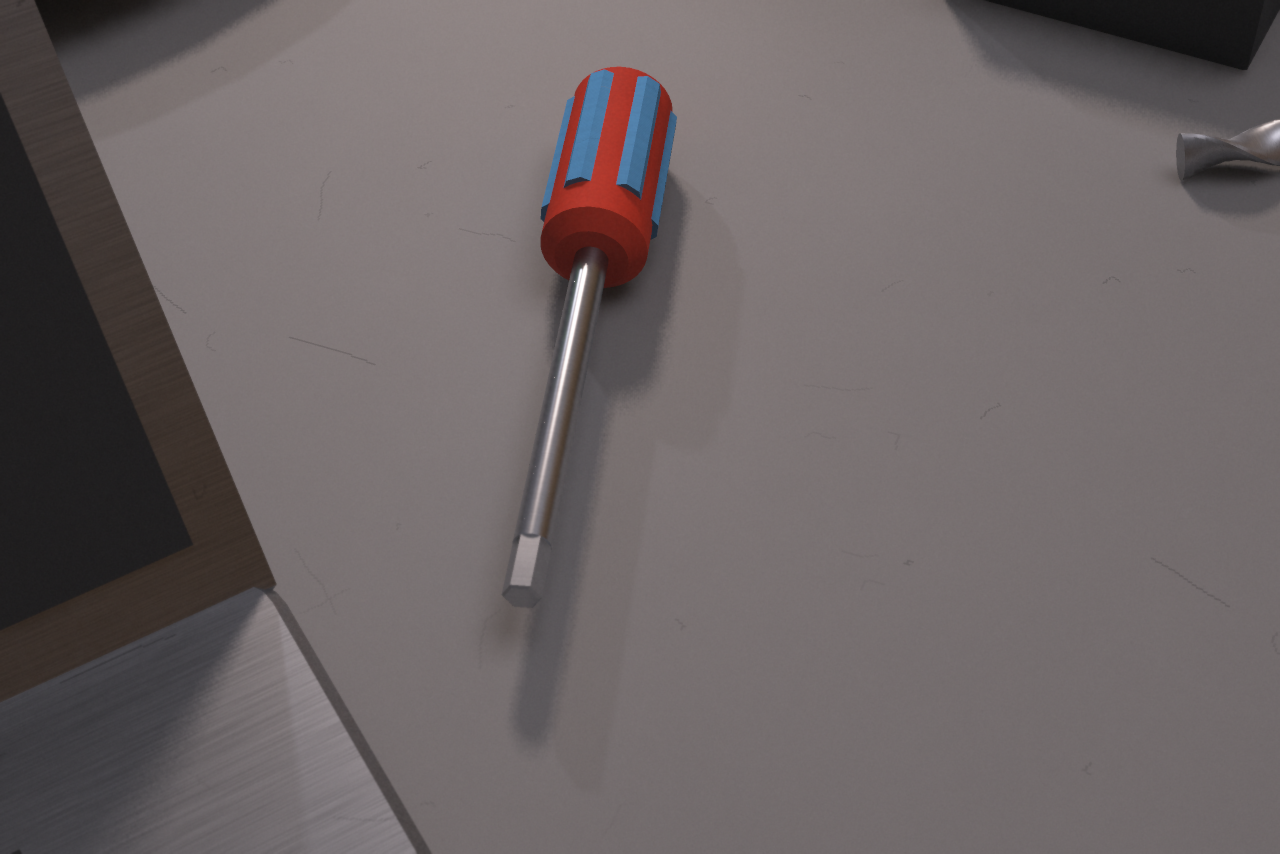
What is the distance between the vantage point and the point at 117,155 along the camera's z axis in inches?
14.44

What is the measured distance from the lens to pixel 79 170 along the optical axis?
0.26m

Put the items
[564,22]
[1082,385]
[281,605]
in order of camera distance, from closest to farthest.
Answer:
[281,605], [1082,385], [564,22]

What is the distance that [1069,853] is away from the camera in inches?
10.03

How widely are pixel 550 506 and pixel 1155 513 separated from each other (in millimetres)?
97

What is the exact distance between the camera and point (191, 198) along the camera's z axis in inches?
14.05

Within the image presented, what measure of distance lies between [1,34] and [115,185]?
0.11 m

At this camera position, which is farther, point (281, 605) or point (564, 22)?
point (564, 22)

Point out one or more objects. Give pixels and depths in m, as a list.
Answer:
- screwdriver [595,254]: 0.322 m

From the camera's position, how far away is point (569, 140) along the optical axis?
33.8 cm

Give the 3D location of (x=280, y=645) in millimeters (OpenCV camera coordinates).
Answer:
(-52, 32, 269)

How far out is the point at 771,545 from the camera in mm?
294

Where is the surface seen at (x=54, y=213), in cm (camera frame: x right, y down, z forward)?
(-8.2, -3.0, 25.7)

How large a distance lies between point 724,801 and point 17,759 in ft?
0.33

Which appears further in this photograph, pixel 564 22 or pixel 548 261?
pixel 564 22

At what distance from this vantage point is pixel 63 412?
10.28 inches

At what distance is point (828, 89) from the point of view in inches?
14.68

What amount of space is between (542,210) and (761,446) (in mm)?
61
